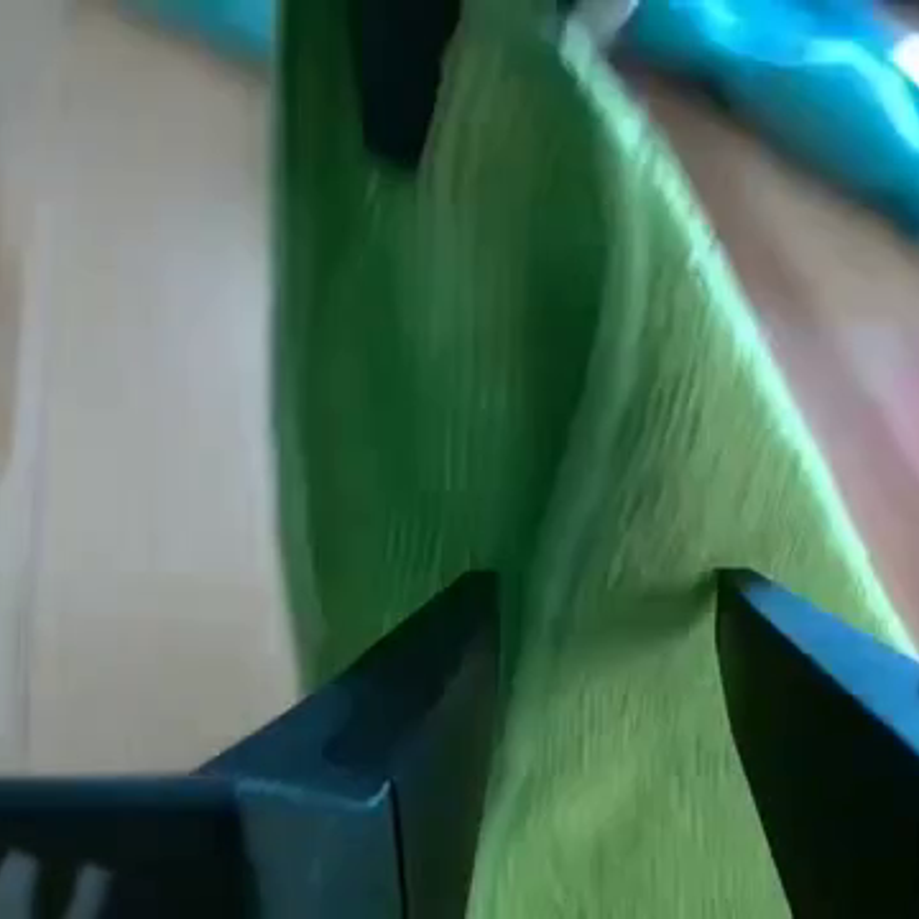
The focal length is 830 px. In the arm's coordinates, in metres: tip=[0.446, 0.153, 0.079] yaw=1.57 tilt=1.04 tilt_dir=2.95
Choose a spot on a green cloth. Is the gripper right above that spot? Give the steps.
Green cloth: pixel (539, 425)
Where the gripper would land: (615, 602)
Gap right in the image ≈ -0.011 m
Gap up in the image ≈ 0.025 m
Image right, in the arm's axes = (cos(yaw), sin(yaw)) = (cos(1.57), sin(1.57)) = (0.001, 1.000)
Image up, in the arm's axes = (-sin(yaw), cos(yaw)) = (-1.000, 0.001)
Move = gap right × image right + gap up × image up = -0.011 × (0.001, 1.000) + 0.025 × (-1.000, 0.001) = (-0.025, -0.011) m
Goal = tip + move = (0.446, 0.153) + (-0.025, -0.011) = (0.421, 0.142) m
Length of the move = √((-0.025)² + (-0.011)²) = 0.027 m
Lined up (within 0.02 m)? 0.027 ≥ 0.02, so no
